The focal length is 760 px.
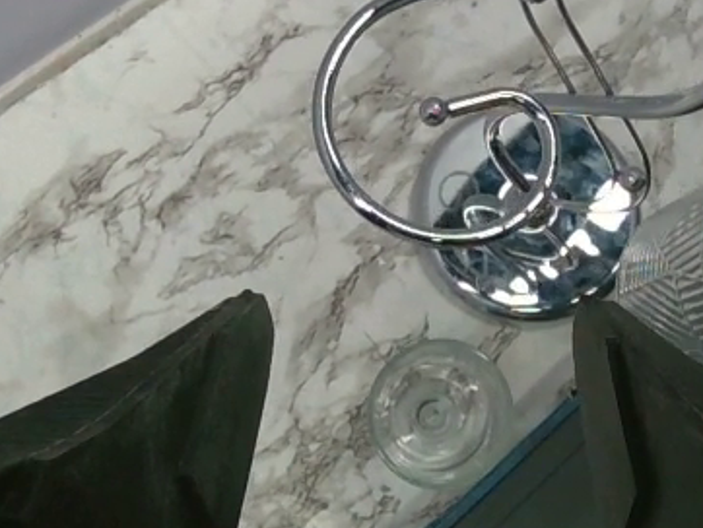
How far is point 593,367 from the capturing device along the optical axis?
0.427 ft

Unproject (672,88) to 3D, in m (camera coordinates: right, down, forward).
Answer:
(0.221, -0.121, 0.496)

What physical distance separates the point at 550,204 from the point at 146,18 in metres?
0.303

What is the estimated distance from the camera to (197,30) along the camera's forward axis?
0.529 m

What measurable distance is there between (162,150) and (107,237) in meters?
0.065

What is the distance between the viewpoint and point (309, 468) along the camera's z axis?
0.462 metres

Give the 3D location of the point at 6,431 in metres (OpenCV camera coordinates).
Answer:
(-0.037, 0.018, 0.088)

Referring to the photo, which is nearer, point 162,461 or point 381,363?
point 162,461

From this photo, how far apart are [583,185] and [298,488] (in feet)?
0.830

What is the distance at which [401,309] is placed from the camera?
0.478 meters

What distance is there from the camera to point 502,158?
0.469m

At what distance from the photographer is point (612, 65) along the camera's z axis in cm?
50.3

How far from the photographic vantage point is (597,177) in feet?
1.540

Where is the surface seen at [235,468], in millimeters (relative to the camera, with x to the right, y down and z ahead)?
(-19, 34, 132)

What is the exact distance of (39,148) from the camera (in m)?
0.518

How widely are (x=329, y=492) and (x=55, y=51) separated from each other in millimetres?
343

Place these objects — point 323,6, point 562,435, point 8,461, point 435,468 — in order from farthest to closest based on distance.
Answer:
1. point 323,6
2. point 435,468
3. point 562,435
4. point 8,461

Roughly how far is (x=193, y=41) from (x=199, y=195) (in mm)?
110

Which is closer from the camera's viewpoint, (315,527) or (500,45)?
(315,527)

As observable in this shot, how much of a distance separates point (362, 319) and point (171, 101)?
0.194 m

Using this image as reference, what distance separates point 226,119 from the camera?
0.514 meters

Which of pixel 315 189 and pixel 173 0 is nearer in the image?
pixel 315 189

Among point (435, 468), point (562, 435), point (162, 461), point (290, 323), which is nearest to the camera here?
point (162, 461)
